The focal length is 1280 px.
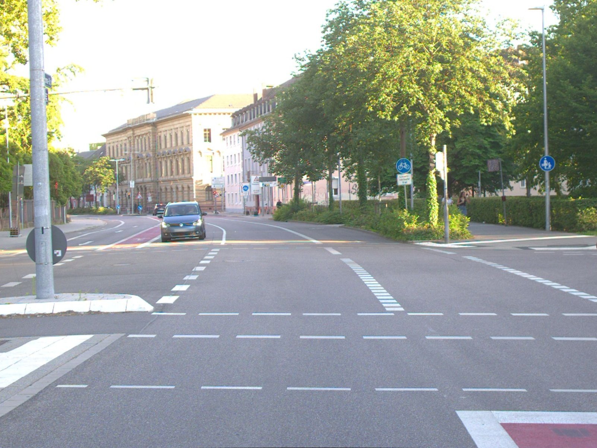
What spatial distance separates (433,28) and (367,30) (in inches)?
336

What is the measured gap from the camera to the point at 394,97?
4310 cm

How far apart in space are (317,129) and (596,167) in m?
24.8

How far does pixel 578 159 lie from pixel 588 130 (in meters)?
6.06

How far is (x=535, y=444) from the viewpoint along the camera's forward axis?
7.98m

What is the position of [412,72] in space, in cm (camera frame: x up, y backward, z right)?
(509, -4336, 387)

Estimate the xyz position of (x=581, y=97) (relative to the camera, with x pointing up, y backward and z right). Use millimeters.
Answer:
(4716, -47917, 10617)

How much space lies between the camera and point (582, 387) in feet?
34.7

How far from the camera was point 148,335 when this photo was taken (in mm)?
14386

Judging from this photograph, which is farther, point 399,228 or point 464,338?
point 399,228

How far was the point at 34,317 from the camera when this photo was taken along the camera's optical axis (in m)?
17.4

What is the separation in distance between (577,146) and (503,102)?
3569mm

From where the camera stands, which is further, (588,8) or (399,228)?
(588,8)

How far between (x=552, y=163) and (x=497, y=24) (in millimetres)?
6346

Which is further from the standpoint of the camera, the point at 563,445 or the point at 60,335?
the point at 60,335

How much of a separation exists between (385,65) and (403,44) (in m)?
1.11

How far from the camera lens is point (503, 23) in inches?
1729

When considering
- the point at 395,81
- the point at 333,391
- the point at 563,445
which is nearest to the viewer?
the point at 563,445

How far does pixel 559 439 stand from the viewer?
322 inches

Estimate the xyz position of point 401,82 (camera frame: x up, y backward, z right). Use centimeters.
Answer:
(477, -4327, 348)

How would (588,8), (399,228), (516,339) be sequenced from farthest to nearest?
(588,8), (399,228), (516,339)

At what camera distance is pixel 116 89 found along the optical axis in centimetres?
4364

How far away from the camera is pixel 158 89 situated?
4374 centimetres
